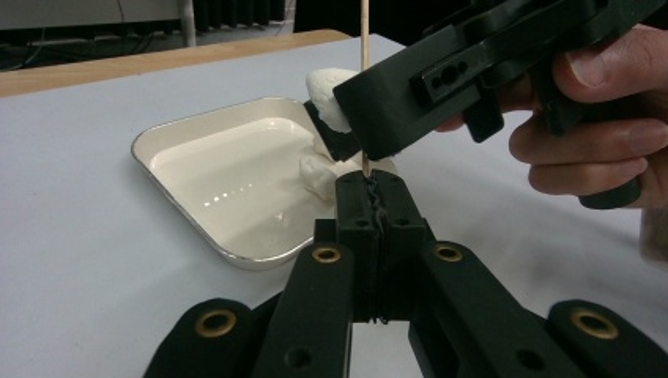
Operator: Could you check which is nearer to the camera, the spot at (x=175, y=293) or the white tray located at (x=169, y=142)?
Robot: The spot at (x=175, y=293)
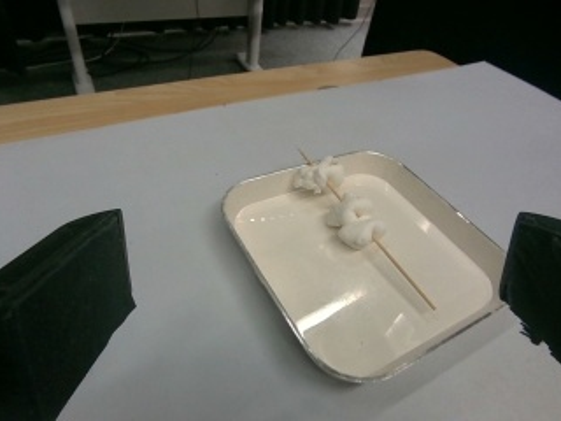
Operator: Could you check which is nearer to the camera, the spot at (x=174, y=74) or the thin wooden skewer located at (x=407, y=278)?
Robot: The thin wooden skewer located at (x=407, y=278)
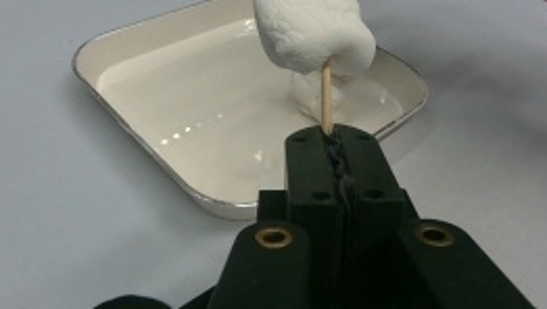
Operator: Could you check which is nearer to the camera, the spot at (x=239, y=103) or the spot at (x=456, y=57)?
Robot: The spot at (x=239, y=103)
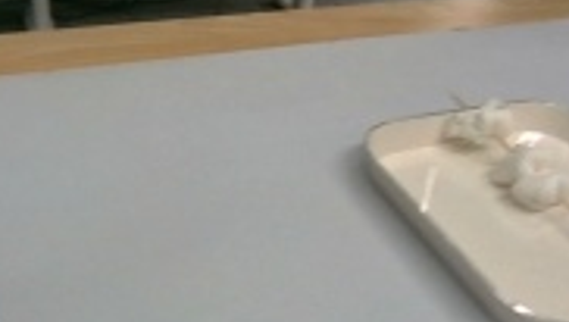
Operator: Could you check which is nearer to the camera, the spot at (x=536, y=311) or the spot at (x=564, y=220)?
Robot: The spot at (x=536, y=311)
